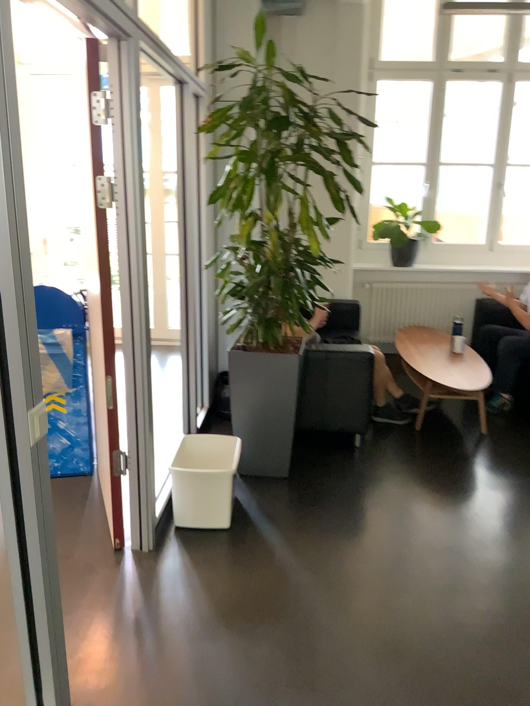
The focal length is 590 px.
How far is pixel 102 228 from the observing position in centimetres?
229

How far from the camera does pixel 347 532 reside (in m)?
2.82

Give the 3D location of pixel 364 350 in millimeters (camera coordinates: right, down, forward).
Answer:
(612, 31, 3584)

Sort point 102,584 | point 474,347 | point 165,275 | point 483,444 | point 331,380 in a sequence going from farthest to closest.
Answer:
point 474,347
point 483,444
point 331,380
point 165,275
point 102,584

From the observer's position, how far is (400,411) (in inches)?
167

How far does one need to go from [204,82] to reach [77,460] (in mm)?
2361

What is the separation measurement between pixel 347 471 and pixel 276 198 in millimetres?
1617

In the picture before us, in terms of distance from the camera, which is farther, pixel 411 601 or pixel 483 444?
pixel 483 444

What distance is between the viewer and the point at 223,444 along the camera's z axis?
9.92 ft

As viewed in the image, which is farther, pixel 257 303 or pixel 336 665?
pixel 257 303

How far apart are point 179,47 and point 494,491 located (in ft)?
10.1

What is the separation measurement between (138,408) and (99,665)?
94 centimetres

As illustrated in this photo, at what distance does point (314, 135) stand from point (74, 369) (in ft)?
5.72

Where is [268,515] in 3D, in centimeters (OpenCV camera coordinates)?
(2, 85, 294)

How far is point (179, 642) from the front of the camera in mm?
2100

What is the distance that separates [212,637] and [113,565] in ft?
2.03

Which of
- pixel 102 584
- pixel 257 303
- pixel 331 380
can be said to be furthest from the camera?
pixel 331 380

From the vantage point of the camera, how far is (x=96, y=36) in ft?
6.82

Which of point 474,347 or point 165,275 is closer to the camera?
point 165,275

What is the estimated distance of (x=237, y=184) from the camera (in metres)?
2.88

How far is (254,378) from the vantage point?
10.3 ft

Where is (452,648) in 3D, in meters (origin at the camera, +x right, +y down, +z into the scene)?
(0.67, 1.08, 2.10)

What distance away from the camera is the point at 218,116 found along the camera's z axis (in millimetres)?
2807
